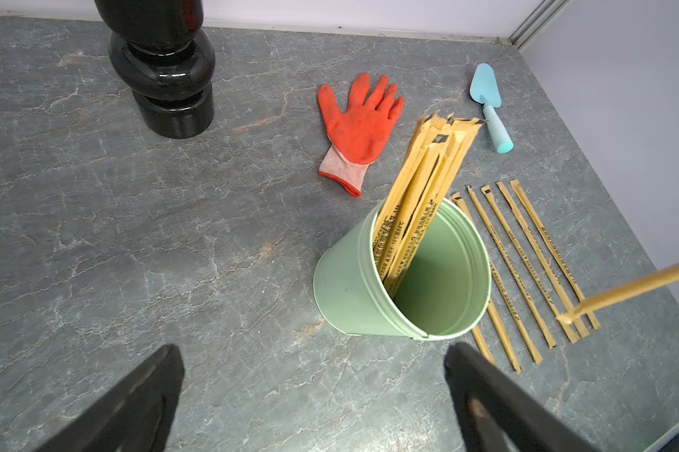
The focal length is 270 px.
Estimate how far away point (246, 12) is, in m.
0.474
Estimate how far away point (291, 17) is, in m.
0.504
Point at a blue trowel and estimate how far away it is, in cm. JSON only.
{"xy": [485, 95], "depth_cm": 54.1}
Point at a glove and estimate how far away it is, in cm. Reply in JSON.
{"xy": [358, 129], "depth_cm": 42.8}
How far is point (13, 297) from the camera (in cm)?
26.1
